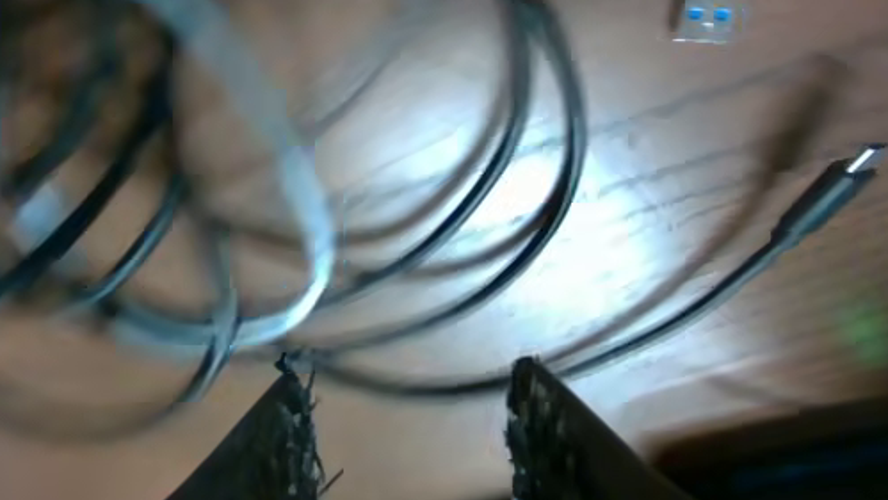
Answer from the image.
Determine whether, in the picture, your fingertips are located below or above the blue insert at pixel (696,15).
below
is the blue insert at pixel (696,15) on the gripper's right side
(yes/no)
yes
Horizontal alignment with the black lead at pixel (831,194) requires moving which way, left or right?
right
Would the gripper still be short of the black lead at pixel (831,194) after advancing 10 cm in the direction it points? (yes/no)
no
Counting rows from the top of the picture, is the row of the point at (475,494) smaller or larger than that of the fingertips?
larger
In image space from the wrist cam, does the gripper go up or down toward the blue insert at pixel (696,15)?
up
